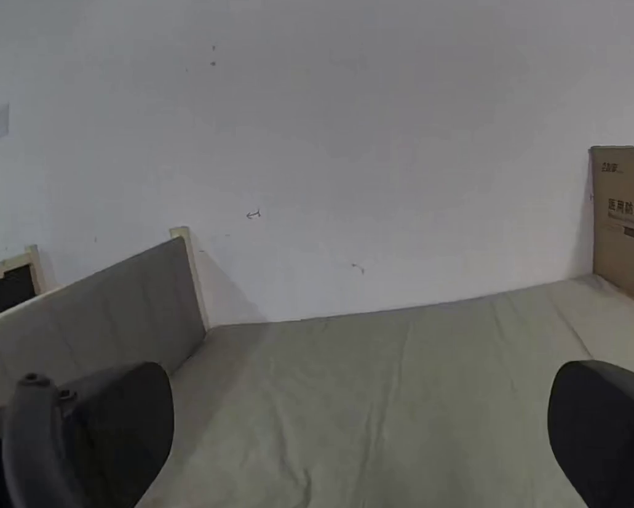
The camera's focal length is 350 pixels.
distance from camera to the spot at pixel (171, 7): 102.3 cm.
estimated 3D distance, the spot at pixel (110, 151) to the spot at pixel (171, 7): 59.9 cm.
range the spot at pixel (345, 295) to the spot at pixel (170, 290): 58.2 cm.
